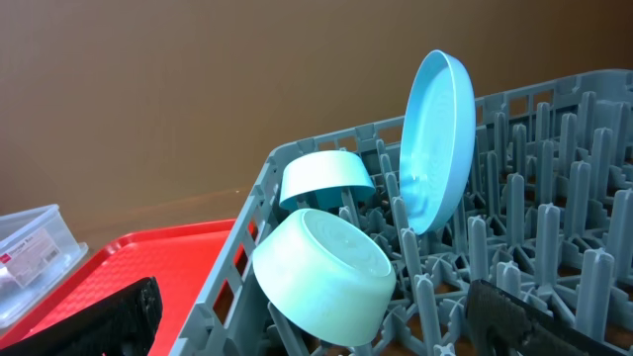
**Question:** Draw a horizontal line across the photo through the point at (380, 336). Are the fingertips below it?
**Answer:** No.

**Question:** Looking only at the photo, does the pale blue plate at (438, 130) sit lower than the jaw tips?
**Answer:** No.

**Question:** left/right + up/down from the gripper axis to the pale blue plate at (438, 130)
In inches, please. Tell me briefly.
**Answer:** You'd move 5.3 inches to the right and 1.1 inches down.

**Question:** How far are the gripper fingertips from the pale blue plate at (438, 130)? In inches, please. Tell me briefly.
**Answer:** It measures 12.0 inches.

